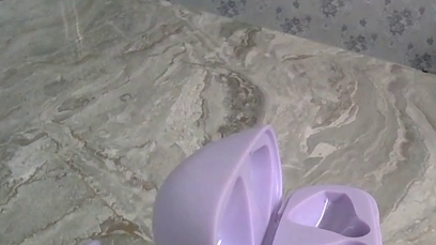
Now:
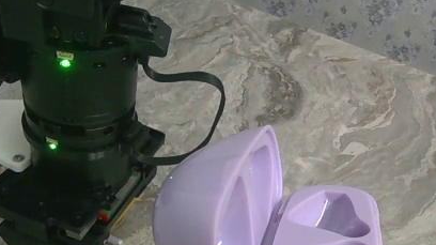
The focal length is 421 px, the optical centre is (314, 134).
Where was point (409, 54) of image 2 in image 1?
[367, 42]
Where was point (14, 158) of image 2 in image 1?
moved
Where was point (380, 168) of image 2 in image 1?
[350, 167]
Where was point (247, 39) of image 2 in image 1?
[200, 45]
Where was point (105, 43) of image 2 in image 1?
moved
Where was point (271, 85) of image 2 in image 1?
[231, 92]
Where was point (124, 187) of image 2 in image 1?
moved
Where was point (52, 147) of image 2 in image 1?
moved
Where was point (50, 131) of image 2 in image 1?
moved
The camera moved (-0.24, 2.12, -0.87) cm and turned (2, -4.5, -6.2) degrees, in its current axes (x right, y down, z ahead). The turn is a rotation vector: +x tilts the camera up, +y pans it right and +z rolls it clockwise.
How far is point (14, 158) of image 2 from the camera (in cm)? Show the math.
In image 1: it moved, so can't triangulate
Depth ≈ 25.8 cm
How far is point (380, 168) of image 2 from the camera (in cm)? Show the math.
In image 1: (350, 167)
Lens distortion: small
Without the rotation = (350, 167) rotated by (-2, 4.5, 6.2) degrees = (379, 188)
Parallax in y = 188 − 168 = 20 px
Pixels from centre = 188 − 134 = 54 px
Depth = (focal length × move down − pixels from centre × move ahead) / parallax = (421 × 2.12 − 54 × (-0.87)) / 20 = (892.52 − (-46.98)) / 20 = 939.5 / 20 = 47.0 cm
